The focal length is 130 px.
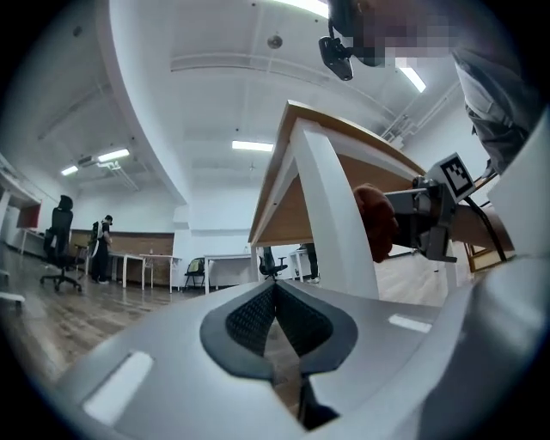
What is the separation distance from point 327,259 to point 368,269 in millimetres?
46

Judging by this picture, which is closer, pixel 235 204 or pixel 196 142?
pixel 196 142

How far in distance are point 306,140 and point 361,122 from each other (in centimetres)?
388.9

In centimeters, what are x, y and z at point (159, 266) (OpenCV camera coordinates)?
(-279.9, 120.1, 246.4)

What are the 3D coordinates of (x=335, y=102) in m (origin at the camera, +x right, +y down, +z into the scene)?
(1.330, -2.488, 2.093)

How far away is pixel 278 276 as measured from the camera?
3011mm

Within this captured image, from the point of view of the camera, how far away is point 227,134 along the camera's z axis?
2614 mm

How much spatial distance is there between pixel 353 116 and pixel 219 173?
3.762 m

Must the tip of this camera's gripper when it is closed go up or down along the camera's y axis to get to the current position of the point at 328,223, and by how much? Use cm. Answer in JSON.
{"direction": "up", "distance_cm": 4.7}

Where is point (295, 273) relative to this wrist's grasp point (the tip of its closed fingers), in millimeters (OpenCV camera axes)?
(535, 1366, 3018)

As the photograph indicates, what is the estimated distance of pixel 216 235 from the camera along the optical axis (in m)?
3.073

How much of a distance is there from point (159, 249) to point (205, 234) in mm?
1299

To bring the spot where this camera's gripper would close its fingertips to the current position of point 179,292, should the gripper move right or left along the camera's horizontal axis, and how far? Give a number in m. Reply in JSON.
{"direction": "left", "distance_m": 1.864}

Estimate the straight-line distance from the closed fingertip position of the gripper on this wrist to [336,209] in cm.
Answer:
9.2

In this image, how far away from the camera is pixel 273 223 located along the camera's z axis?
2.373 feet

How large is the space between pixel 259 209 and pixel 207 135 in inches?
119.71

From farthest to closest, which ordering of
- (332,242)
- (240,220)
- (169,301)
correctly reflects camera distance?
(240,220) > (169,301) > (332,242)

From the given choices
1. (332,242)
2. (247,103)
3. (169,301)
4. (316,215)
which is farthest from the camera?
(247,103)

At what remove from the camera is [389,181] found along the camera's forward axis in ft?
1.330

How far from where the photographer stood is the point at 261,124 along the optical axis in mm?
2526

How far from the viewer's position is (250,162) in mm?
3365

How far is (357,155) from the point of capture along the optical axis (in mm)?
237

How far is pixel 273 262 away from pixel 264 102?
3280 mm

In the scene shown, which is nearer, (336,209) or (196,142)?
(336,209)

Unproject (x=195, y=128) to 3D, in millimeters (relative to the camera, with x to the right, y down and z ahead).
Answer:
(-1734, -1988, 2289)

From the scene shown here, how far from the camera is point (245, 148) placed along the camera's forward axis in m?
2.432

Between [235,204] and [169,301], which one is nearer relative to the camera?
[169,301]
